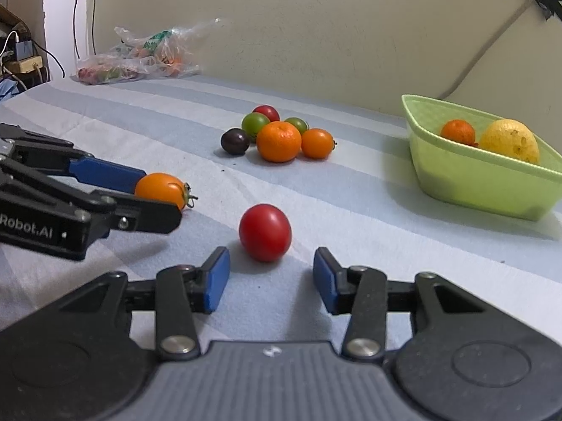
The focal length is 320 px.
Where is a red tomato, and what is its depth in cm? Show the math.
Position in the image: (265, 233)
Opposite edges: (265, 203), (265, 262)
Span in the image = 262 − 203 = 59 px
Real span ≈ 3.2 cm
Distance from the camera = focal length × real span ÷ span in the image = 320 × 3.2 ÷ 59 = 17.4 cm
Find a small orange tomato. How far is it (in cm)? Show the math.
Position in the image: (317, 143)
Opposite edges: (318, 128), (318, 159)
Span in the image = 159 − 128 = 31 px
Real span ≈ 2.8 cm
Distance from the camera = focal length × real span ÷ span in the image = 320 × 2.8 ÷ 31 = 28.9 cm
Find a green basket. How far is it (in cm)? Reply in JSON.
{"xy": [484, 180], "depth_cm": 20.1}
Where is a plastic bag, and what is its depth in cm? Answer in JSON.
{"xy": [143, 54], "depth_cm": 58.9}
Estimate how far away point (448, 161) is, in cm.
20.7
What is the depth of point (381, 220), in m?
0.21
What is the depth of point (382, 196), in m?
0.24
